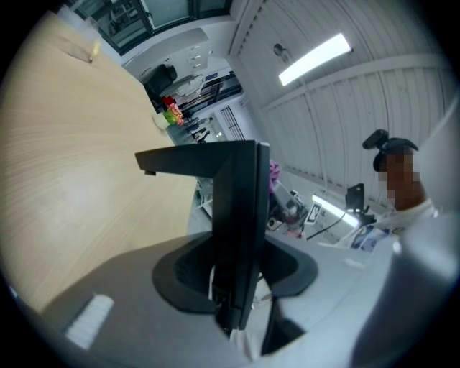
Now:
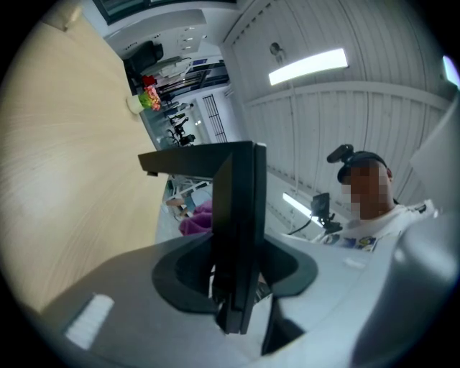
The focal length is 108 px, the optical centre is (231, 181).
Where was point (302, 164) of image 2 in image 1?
[329, 161]
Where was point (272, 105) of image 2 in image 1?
[288, 105]
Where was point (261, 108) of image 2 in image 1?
[278, 111]
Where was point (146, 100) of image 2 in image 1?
[170, 117]
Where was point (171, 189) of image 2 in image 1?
[199, 198]
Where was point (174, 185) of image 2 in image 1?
[201, 194]
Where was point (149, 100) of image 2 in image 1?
[173, 116]
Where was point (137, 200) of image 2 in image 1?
[170, 201]
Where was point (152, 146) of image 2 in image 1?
hidden
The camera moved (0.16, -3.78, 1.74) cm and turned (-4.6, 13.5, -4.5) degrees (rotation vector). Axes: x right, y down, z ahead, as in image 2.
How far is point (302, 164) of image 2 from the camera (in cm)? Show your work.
Match in image 1: (329, 161)
Lens distortion: too large to triangulate
Depth ≈ 191.9 cm
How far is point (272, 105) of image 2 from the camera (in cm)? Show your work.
Match in image 1: (288, 105)
Lens distortion: too large to triangulate
Depth ≈ 187.7 cm
